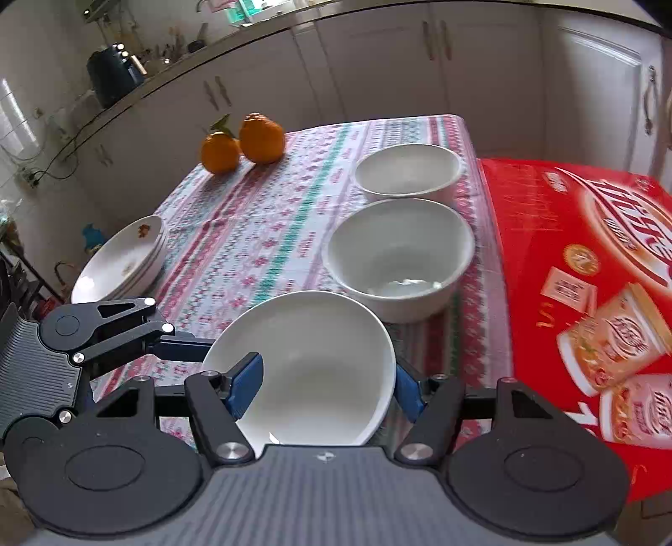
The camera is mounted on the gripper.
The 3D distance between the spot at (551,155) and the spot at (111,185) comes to 2.19 meters.
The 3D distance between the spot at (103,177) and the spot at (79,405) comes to 1.91 meters.
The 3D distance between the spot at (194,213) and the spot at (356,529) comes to 0.52 meters.
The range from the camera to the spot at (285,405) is 0.17 meters.
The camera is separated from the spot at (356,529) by 0.04 meters.
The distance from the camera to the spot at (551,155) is 0.84 meters.
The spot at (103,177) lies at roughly 1.42 meters from the camera.
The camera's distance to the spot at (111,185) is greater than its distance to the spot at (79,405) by 1.36 meters.
